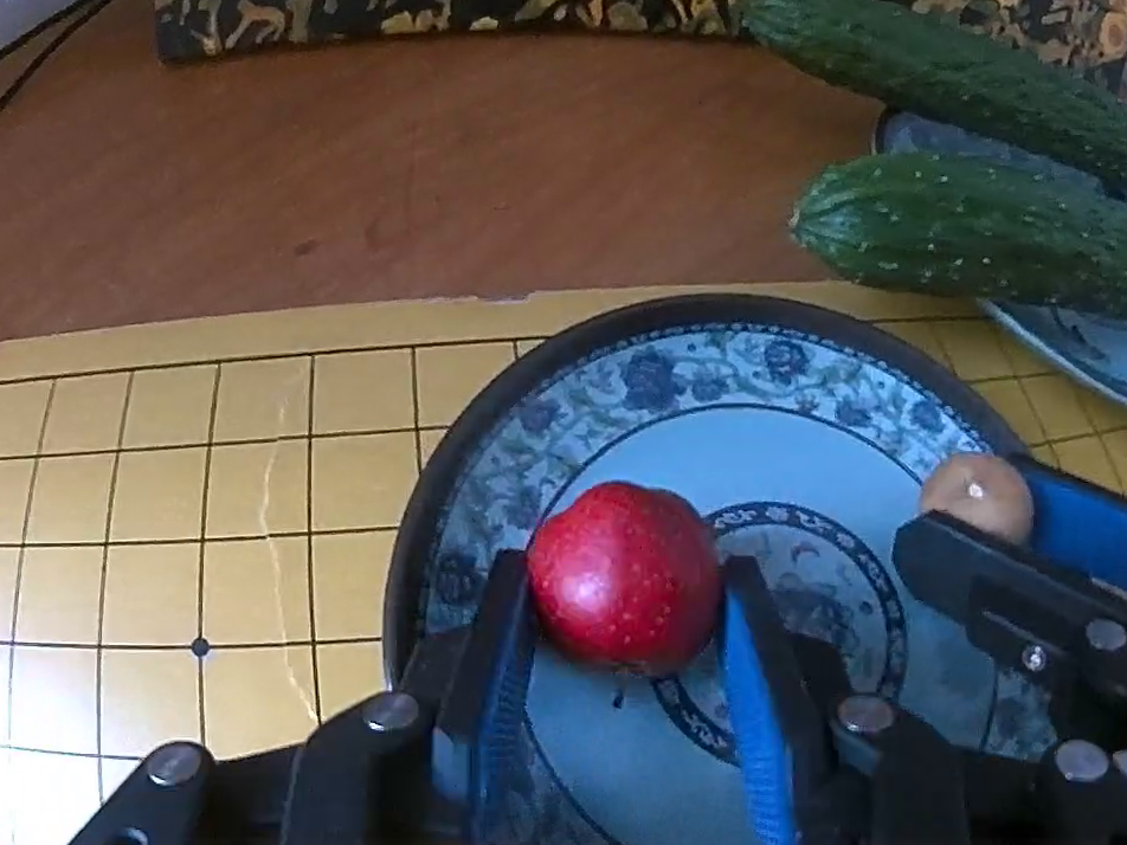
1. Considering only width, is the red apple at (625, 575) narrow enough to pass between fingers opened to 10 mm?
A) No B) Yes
A)
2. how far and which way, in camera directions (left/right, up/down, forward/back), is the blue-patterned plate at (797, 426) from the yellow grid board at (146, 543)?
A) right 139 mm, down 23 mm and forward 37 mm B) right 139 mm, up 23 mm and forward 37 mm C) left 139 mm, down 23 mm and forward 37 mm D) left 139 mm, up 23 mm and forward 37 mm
B)
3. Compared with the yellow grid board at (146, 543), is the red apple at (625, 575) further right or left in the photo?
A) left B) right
B)
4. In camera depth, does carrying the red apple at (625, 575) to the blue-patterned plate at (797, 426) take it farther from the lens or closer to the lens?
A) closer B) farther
B)
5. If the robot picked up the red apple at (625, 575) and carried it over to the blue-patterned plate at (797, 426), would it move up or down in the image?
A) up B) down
A)
